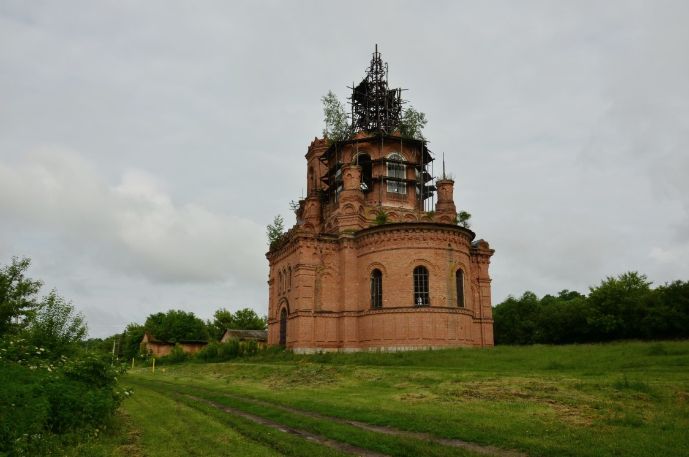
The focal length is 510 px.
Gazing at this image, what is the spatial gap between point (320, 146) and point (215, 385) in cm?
2690

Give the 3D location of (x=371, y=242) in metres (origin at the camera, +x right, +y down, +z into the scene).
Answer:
(1.81, 0.96, 34.12)

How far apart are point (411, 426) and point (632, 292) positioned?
39.8 m

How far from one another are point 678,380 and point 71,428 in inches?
609

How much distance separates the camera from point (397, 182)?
39.7 m

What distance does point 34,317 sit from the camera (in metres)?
17.1

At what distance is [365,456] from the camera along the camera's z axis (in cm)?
887

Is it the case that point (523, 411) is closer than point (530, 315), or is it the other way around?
point (523, 411)

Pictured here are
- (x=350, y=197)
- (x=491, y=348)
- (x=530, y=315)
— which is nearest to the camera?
(x=491, y=348)

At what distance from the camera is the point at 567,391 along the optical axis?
14.0 metres

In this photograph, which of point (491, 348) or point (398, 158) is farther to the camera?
point (398, 158)

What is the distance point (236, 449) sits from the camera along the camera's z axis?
9406 millimetres

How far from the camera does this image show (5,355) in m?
11.4

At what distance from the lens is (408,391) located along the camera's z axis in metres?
16.9

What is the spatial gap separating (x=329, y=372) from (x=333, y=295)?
11959 millimetres

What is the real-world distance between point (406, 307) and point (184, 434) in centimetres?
2199

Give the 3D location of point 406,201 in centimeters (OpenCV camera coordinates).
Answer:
(486, -207, 3966)

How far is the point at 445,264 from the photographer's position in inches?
1278

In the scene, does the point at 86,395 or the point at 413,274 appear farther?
the point at 413,274

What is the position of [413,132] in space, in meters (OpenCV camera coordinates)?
(5.86, -8.24, 43.50)

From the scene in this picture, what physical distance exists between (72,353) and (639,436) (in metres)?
15.0

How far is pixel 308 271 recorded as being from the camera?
114ft

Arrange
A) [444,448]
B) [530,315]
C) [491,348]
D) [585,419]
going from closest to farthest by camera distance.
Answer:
[444,448], [585,419], [491,348], [530,315]
